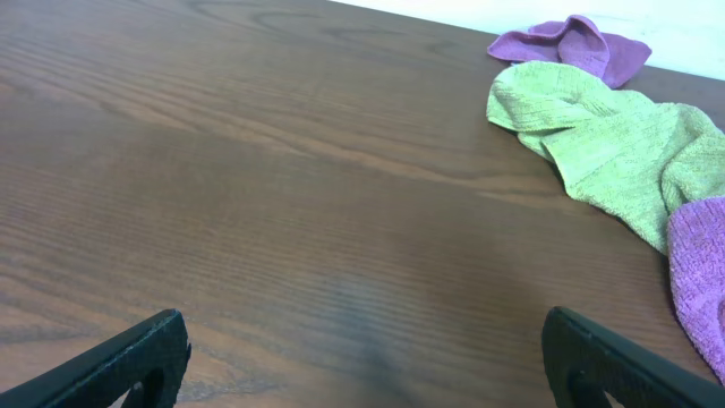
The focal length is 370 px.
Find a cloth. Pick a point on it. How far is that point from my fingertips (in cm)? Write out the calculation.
Where the fingertips would meet: pixel (358, 337), depth ≈ 9.5 cm
Cloth: pixel (610, 56), depth ≈ 43.8 cm
Forward = object depth - fingertip depth = 43.8 - 9.5 = 34.3 cm
Right of the fingertips ≈ 30.2 cm
Down from the fingertips ≈ -21.1 cm
Straight-line distance = √(forward² + right² + down²) = √(34.3² + 30.2² + (-21.1)²) = 50.3 cm
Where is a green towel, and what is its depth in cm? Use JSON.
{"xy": [636, 149], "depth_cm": 31.4}
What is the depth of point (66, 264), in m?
0.231
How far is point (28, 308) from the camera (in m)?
0.211
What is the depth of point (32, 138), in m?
0.297
